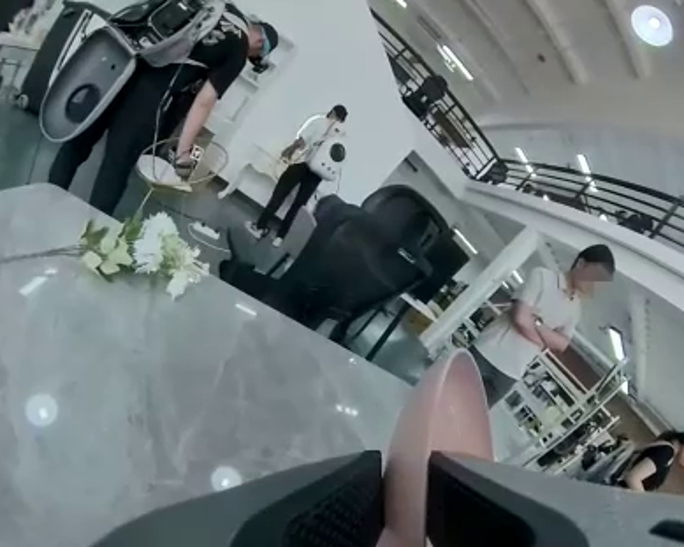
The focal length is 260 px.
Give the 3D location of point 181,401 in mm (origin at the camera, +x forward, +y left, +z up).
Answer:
(298, 209, -151)

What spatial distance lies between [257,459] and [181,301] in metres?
0.294

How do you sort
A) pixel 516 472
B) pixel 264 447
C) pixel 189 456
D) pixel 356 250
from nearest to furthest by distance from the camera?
pixel 516 472, pixel 189 456, pixel 264 447, pixel 356 250

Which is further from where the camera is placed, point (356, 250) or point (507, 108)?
point (507, 108)

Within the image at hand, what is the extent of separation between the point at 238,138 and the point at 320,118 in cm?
94.5

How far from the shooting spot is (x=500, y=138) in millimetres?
4863

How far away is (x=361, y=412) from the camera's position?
49.0 centimetres

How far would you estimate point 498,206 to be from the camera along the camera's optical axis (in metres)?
3.918

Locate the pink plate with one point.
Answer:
(436, 407)

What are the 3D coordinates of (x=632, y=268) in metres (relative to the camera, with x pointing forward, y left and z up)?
(1.707, -2.842, 0.207)

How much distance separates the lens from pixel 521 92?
4300 millimetres

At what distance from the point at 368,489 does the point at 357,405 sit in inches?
18.32

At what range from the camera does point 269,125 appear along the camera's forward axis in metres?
2.982

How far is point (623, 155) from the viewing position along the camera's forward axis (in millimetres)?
2560

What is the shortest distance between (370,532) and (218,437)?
285 mm

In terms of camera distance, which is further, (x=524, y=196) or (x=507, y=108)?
(x=507, y=108)

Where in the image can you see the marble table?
(55, 389)

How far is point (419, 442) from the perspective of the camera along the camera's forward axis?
0.283 ft

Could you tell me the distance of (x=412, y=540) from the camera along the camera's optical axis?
2.71 inches
